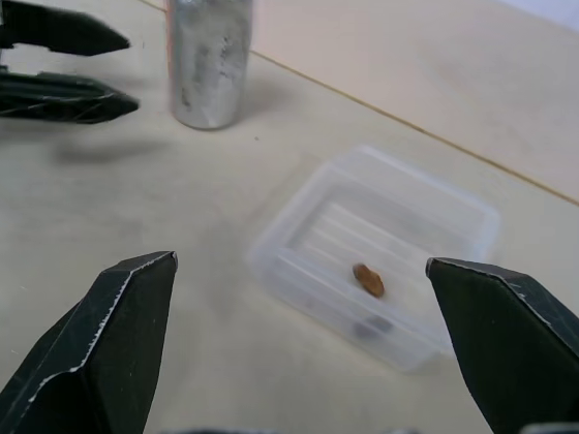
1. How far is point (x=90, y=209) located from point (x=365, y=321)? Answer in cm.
16.8 cm
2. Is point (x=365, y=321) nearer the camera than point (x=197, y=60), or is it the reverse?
point (x=365, y=321)
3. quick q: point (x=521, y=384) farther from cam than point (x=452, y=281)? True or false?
false
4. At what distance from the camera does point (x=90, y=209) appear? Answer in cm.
23.3 cm
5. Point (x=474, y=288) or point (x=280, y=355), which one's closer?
point (x=474, y=288)
